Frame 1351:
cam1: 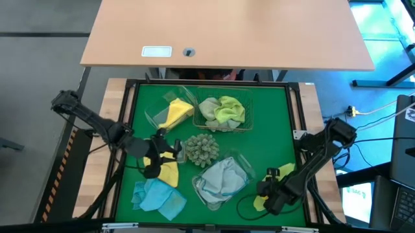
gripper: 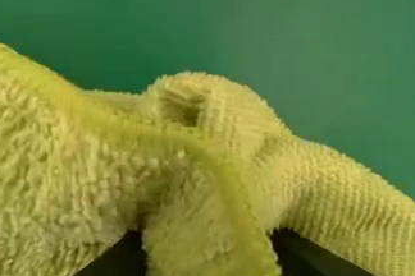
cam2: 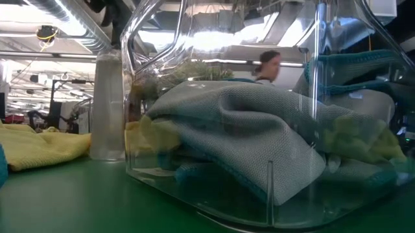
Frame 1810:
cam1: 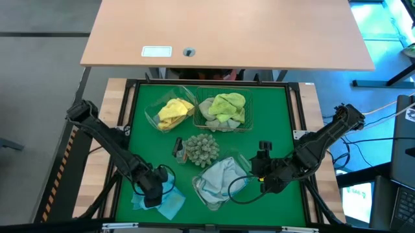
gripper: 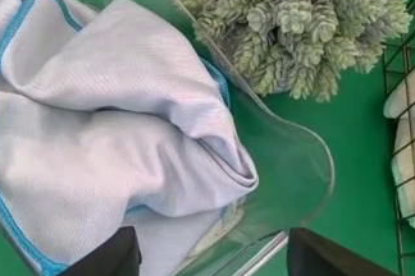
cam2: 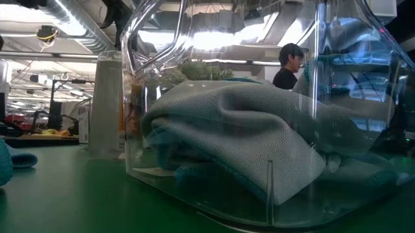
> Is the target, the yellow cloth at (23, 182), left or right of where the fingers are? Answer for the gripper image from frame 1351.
Looks like left.
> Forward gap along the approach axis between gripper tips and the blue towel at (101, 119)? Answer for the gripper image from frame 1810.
16.8 centimetres from the fingertips.
